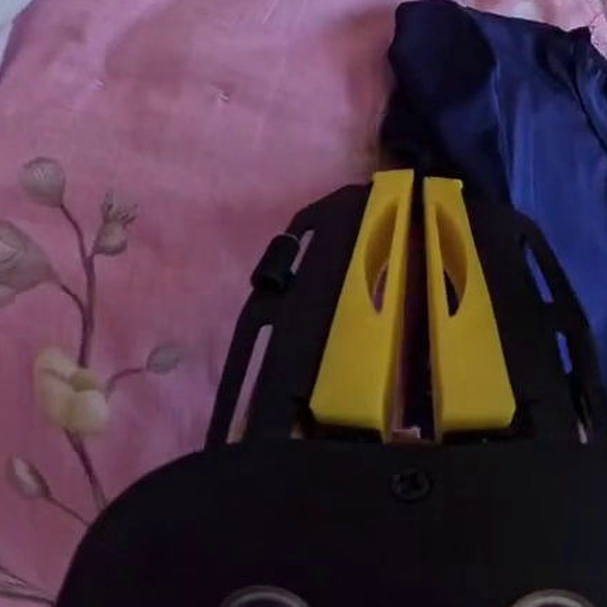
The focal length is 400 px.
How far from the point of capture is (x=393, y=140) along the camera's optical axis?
0.541 feet

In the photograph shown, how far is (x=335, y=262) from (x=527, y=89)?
19.7 cm

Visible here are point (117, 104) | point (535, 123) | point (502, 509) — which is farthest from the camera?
point (535, 123)

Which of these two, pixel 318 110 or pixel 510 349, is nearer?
pixel 510 349

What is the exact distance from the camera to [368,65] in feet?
0.54

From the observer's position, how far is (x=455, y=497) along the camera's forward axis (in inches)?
2.06

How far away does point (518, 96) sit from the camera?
18.6 cm

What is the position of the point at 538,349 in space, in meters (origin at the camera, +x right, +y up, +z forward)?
(0.043, -0.011, 0.068)

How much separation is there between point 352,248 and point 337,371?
32 millimetres

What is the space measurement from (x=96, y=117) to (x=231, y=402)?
0.400ft

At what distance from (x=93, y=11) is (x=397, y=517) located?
0.642ft

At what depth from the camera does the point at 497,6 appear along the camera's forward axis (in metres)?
0.19

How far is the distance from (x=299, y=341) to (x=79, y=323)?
9.5 cm

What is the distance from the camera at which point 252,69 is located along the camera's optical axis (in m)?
0.15

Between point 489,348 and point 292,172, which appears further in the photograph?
point 292,172

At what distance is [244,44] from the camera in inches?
5.82

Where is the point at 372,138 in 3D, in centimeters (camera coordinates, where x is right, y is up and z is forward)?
(2.9, 7.2, 16.5)

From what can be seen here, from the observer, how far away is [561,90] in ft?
0.65

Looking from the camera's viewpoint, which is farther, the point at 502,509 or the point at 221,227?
the point at 221,227

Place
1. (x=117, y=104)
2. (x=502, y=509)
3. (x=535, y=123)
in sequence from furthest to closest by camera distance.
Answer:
(x=535, y=123) > (x=117, y=104) > (x=502, y=509)

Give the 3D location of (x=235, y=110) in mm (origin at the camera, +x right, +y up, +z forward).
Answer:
(-30, 74, 149)

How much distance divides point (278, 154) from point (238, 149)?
0.63 inches

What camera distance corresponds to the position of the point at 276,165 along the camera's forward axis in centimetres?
15.4
